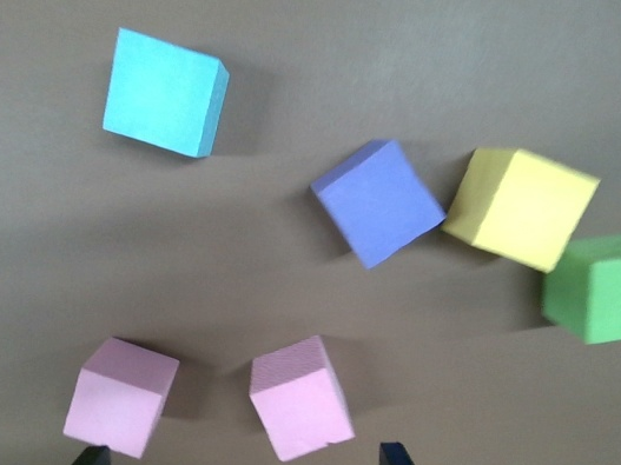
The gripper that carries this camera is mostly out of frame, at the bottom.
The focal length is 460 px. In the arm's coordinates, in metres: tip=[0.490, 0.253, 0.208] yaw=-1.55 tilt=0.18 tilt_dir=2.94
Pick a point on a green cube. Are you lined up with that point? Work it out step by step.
Green cube: pixel (600, 290)
Spot straight below the gripper: (270, 282)
Gap right in the image ≈ 0.225 m
Gap up in the image ≈ 0.011 m
Image right, in the arm's axes = (cos(yaw), sin(yaw)) = (cos(-1.55), sin(-1.55)) = (0.021, -1.000)
Image up, in the arm's axes = (-sin(yaw), cos(yaw)) = (1.000, 0.021)
Move = gap right × image right + gap up × image up = 0.225 × (0.021, -1.000) + 0.011 × (1.000, 0.021) = (0.016, -0.225) m
Goal = tip + move = (0.490, 0.253) + (0.016, -0.225) = (0.506, 0.028) m
Distance to move = √(0.016² + (-0.225)²) = 0.226 m
Lined up (within 0.02 m)? 0.226 ≥ 0.02, so no
